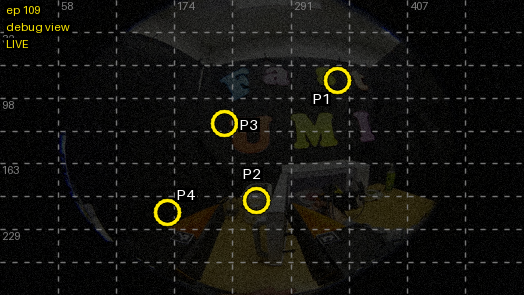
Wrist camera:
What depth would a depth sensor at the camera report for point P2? 44.1 centimetres.
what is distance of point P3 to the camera 91.7 centimetres.
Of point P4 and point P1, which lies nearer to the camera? Point P4.
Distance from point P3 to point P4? 80.1 centimetres.
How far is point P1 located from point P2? 123.5 centimetres.
